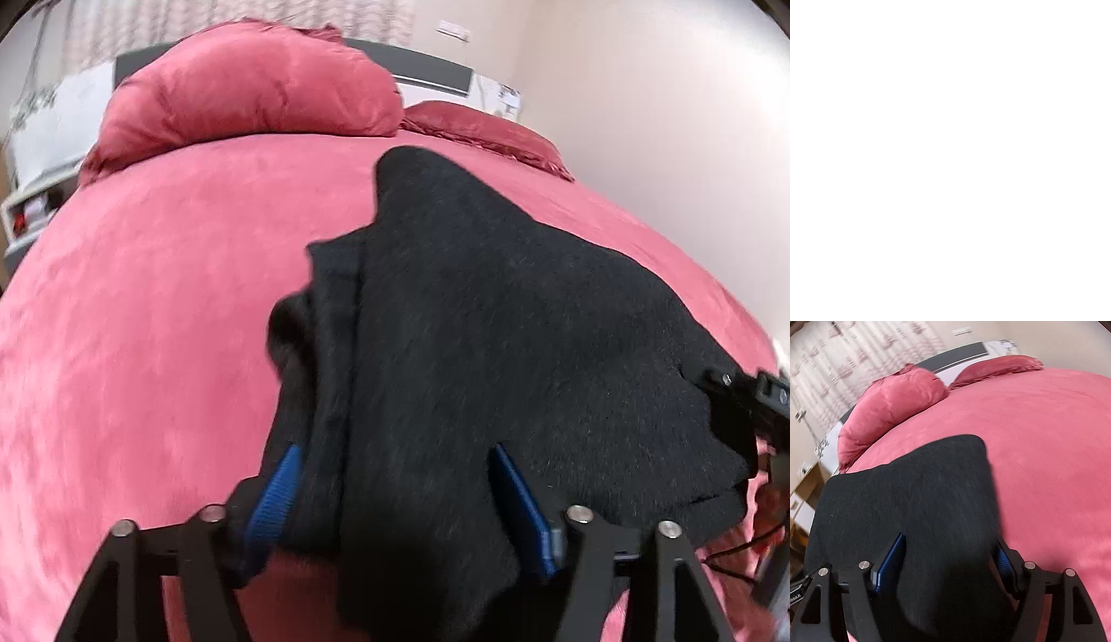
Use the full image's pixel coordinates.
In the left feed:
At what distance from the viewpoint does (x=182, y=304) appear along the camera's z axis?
20.8 centimetres

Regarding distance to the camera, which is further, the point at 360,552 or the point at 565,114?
the point at 565,114

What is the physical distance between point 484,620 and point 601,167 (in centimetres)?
229.7

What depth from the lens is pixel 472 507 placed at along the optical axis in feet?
0.27

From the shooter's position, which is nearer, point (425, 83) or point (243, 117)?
point (243, 117)

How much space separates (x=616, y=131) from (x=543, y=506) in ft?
7.51

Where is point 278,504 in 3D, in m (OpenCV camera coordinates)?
(-0.031, 0.048, 0.076)

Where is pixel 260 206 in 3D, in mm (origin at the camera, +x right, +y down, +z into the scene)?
(-151, -134, 347)

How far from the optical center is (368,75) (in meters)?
0.79

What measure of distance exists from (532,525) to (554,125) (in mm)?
2501

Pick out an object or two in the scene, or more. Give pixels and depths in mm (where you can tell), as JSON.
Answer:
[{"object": "big pink cushion", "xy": [251, 109], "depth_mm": 633}, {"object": "white nightstand", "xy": [33, 201]}, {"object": "flat pink pillow", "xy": [485, 130], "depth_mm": 1090}, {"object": "pink bed", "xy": [142, 315], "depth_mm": 194}, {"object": "large black knit garment", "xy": [506, 315]}]

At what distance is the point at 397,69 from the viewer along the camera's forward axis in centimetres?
144.5

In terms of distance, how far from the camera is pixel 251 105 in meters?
0.63

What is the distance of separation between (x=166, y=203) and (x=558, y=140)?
2.33 meters

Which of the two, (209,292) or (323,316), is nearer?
(323,316)

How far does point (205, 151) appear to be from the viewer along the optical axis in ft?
1.82

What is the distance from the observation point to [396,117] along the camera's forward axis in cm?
86.3

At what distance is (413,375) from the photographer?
0.11 metres
